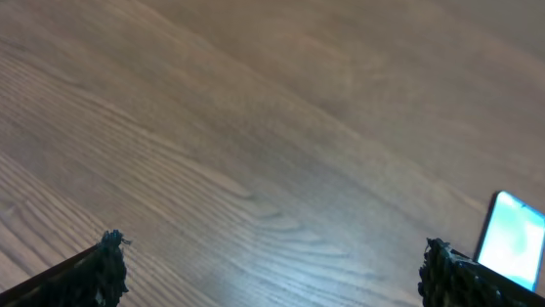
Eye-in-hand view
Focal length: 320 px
Q1. Pick the farther one: pixel column 232, row 45 or pixel column 128, row 120.
A1. pixel column 232, row 45

Q2. what's the real distance pixel column 156, row 49 to pixel column 302, row 40
(in m) No need to be exact.
A2. roughly 0.23 metres

Q3. Can you measure pixel column 232, row 45 to pixel column 128, row 120? (in m) No need to be exact.
A3. roughly 0.19 metres

Q4. I want to know how far pixel column 273, row 170 is from the camera. (in m) No need to be exact.
A4. roughly 0.41 metres

Q5. Give me the direct distance from pixel column 461, row 158 to pixel column 420, row 133. (in m) No need to be exact.
A5. roughly 0.07 metres

Q6. Pixel column 420, row 133 is how far from the camera? (in m) No need to be exact.
A6. roughly 0.47 metres

